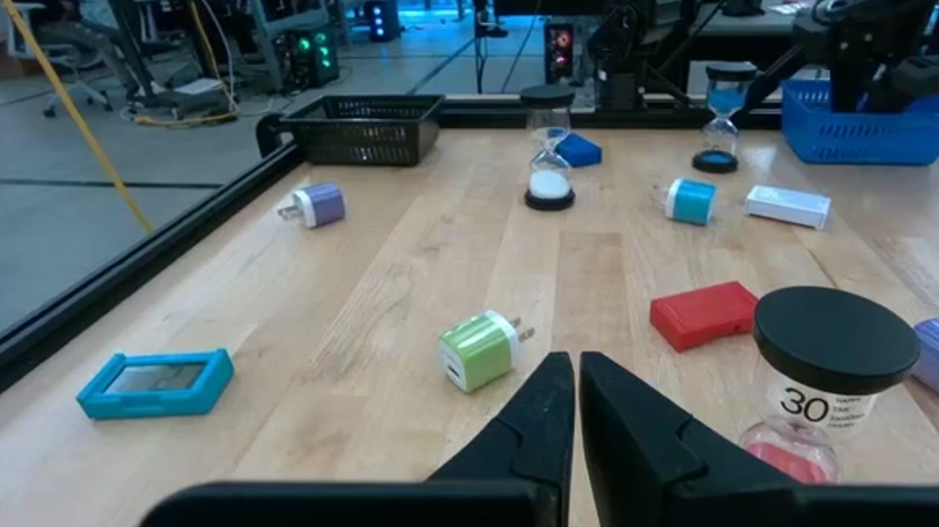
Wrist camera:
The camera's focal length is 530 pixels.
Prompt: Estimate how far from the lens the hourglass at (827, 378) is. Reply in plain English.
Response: Somewhere near 14.9 cm.

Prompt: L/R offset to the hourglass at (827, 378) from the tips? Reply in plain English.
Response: That's 7.7 cm right.

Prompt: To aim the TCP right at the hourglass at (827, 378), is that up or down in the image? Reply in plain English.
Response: It's down.

